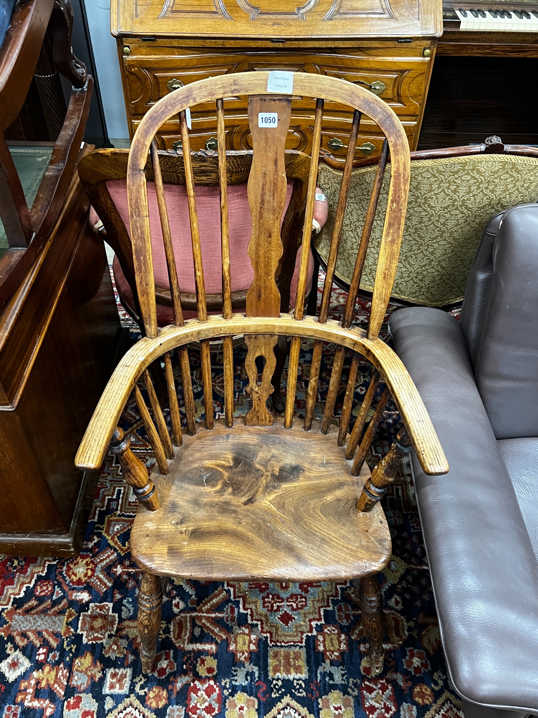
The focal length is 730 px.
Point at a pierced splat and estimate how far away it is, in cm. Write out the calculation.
Location: (265, 241)
Edges: (259, 425), (270, 98)
Size in pixels = sqrt((270 - 259)**2 + (425 - 98)**2) = 327 px
Real size ~ 56.8 cm
Distance = focal length * real size / size in pixels = 730 * 56.8 / 327 = 126.8 cm
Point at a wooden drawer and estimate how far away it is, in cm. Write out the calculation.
Location: (318, 62)
Edges: (126, 87), (425, 90)
Size in pixels = sqrt((425 - 126)**2 + (90 - 87)**2) = 299 px
Real size ~ 95.6 cm
Distance = focal length * real size / size in pixels = 730 * 95.6 / 299 = 233.4 cm
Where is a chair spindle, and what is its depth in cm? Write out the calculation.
Location: (304, 268)
Edges: (287, 426), (318, 99)
Size in pixels = sqrt((318 - 287)**2 + (426 - 99)**2) = 328 px
Real size ~ 58.2 cm
Distance = focal length * real size / size in pixels = 730 * 58.2 / 328 = 129.5 cm
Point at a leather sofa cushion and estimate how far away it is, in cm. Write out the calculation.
Location: (478, 290)
Edges: (473, 365), (498, 212)
Size in pixels = sqrt((498 - 473)**2 + (365 - 212)**2) = 155 px
Real size ~ 31.2 cm
Distance = focal length * real size / size in pixels = 730 * 31.2 / 155 = 146.9 cm
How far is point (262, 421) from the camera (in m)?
1.487
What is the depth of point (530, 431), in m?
1.499
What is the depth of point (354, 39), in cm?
224.6
